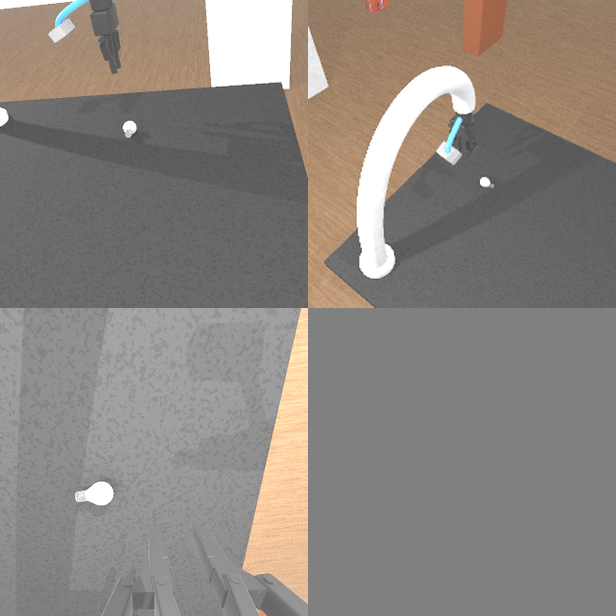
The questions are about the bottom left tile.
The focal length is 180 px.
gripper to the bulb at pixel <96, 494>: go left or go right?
In this image, the bulb at pixel <96, 494> sits on the gripper's left.
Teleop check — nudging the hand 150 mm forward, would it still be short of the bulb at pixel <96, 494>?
No
